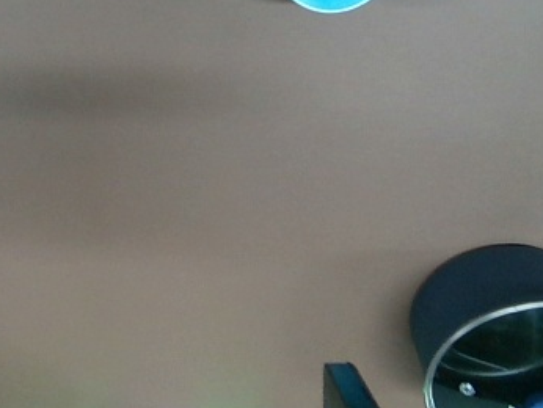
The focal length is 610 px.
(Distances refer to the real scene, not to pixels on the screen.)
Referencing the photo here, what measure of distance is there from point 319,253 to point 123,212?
0.184 metres

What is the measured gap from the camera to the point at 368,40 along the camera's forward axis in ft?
1.561

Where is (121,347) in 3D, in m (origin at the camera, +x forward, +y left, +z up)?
(0.630, 0.156, -0.149)

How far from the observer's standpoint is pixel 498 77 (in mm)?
494

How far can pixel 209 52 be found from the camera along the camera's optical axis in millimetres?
477

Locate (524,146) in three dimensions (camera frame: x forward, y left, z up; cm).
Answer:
(52.3, -20.4, 4.8)

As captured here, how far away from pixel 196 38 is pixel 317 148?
137 millimetres

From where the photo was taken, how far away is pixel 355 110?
505 millimetres

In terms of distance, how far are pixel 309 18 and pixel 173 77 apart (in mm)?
118

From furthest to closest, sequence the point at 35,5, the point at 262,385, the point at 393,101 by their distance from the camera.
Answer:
the point at 262,385
the point at 393,101
the point at 35,5

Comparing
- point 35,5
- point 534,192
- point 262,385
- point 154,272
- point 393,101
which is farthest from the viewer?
point 262,385

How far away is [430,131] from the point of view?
515 mm

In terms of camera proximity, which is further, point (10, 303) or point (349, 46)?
point (10, 303)

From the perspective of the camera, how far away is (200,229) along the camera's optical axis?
22.03 inches

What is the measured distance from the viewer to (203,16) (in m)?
0.462

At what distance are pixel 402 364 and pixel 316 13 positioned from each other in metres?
0.365

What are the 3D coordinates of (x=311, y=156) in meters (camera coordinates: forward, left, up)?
(0.524, -0.033, 0.041)

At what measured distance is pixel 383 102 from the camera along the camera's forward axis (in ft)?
1.647

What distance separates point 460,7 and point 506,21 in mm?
36

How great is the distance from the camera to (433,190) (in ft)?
1.779

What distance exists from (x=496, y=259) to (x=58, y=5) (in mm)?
425

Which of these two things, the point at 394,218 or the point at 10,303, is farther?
the point at 10,303

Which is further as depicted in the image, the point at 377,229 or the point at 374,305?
the point at 374,305
